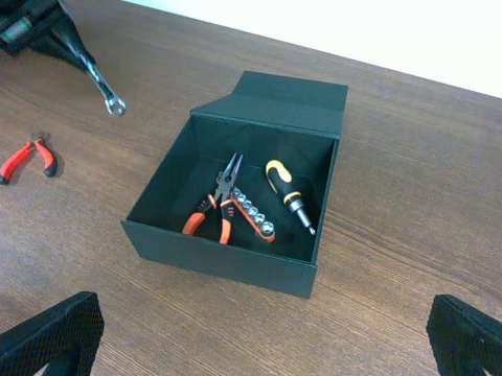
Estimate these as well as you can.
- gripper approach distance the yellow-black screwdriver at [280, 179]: 0.340 meters
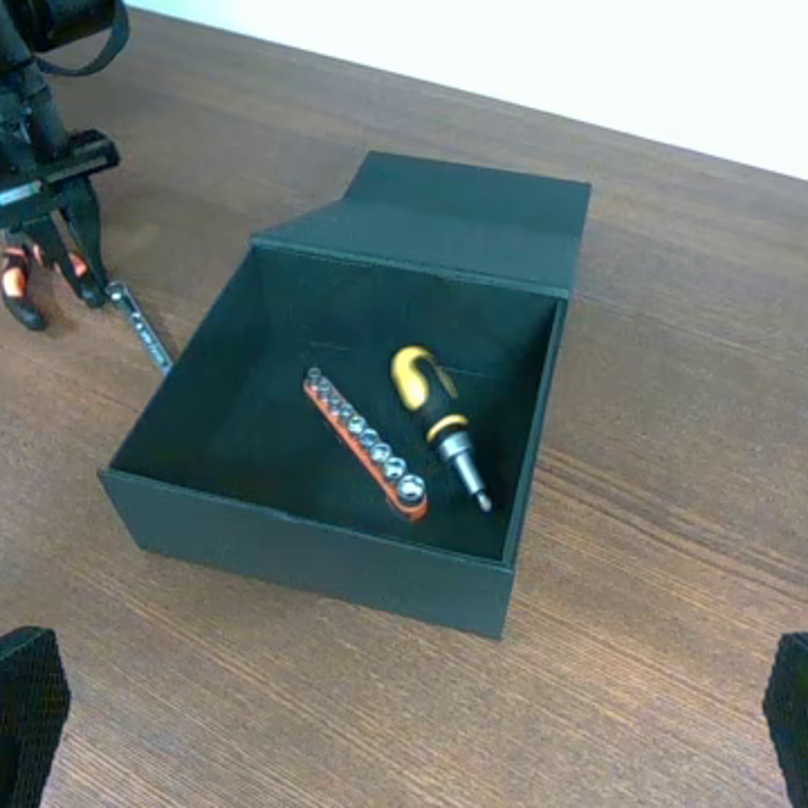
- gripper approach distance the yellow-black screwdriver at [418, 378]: 0.347 meters
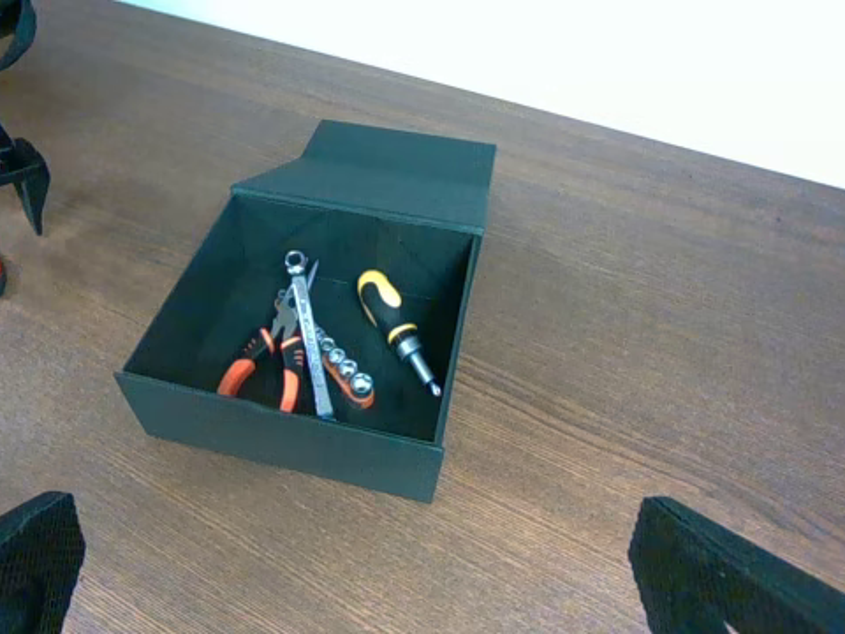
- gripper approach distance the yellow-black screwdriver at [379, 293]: 0.347 meters
